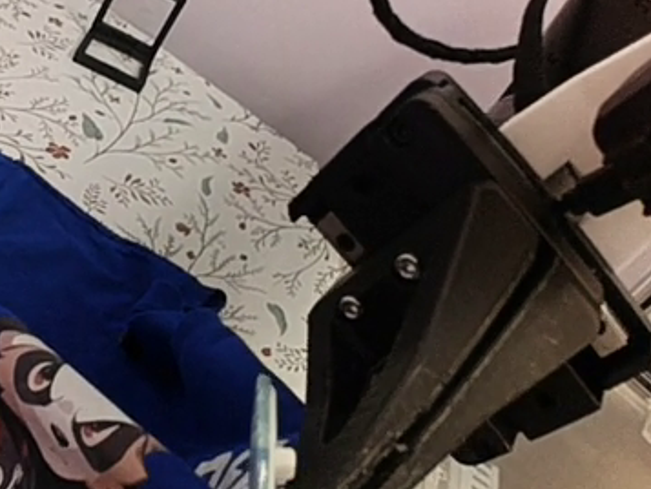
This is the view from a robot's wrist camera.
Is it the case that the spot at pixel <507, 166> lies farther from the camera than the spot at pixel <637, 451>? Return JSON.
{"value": false}
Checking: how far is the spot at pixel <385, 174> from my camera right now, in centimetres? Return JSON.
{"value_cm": 15.5}
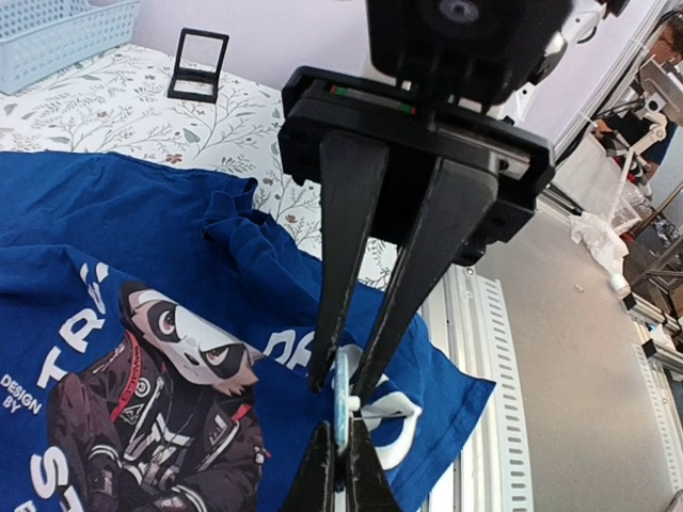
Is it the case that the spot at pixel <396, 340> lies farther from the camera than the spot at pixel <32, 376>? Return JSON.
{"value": false}
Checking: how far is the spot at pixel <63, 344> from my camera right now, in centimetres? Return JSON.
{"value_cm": 18.5}
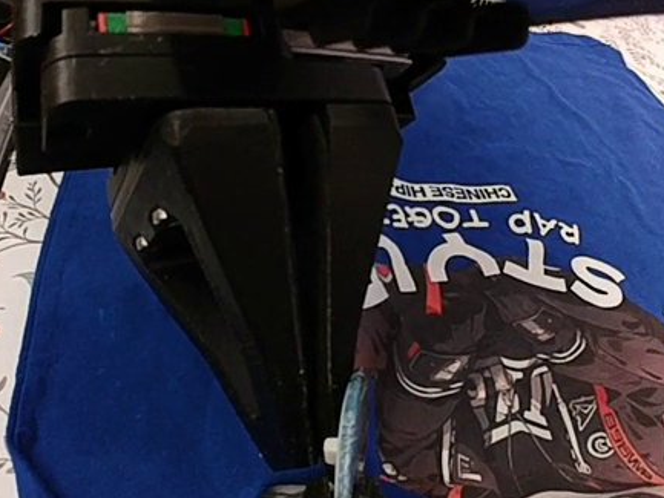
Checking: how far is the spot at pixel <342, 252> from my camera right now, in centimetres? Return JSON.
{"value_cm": 10.3}
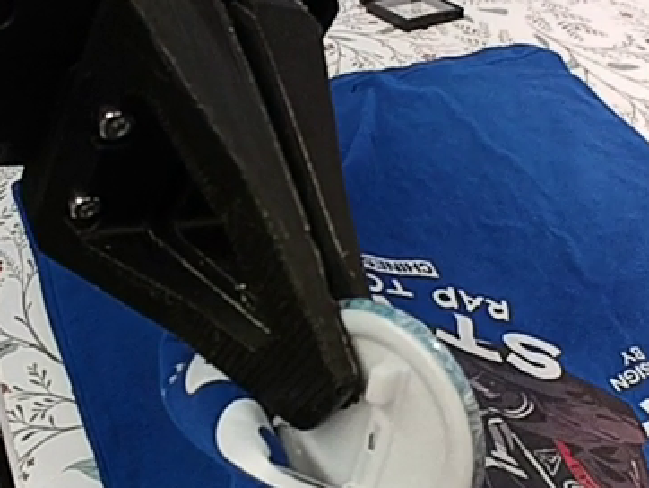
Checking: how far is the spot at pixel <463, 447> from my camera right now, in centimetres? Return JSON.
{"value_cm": 8.1}
